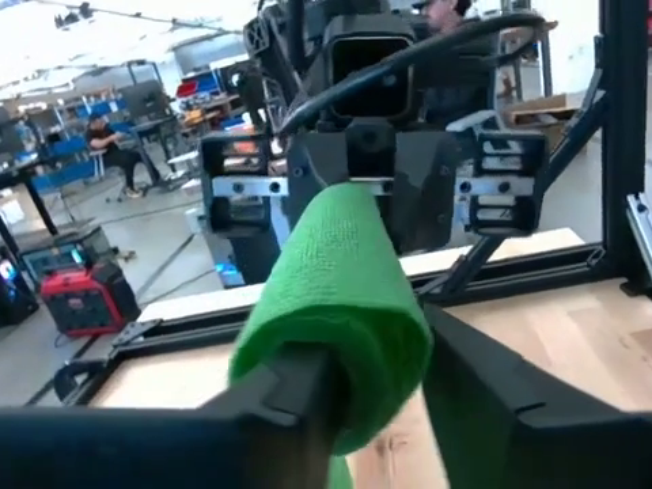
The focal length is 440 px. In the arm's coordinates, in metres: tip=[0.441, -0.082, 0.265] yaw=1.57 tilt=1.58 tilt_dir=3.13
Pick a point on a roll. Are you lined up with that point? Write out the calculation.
Roll: at (337, 294)
Spot straight below the gripper: (380, 324)
Gap right in the image ≈ -0.006 m
Gap up in the image ≈ -0.019 m (measured parallel to the ground, though from here the point appears above the landing spot)
Image right, in the arm's axes = (cos(yaw), sin(yaw)) = (cos(1.57), sin(1.57)) = (0.001, 1.000)
Image up, in the arm's axes = (-sin(yaw), cos(yaw)) = (-1.000, 0.001)
Move = gap right · image right + gap up · image up = -0.006 · (0.001, 1.000) + (-0.019) · (-1.000, 0.001) = (0.019, -0.006) m
Goal = tip + move = (0.441, -0.082) + (0.019, -0.006) = (0.460, -0.088) m
Length of the move = √(0.019² + (-0.006)²) = 0.01992 m
Lined up (within 0.02 m)? 0.01992 < 0.02, so yes
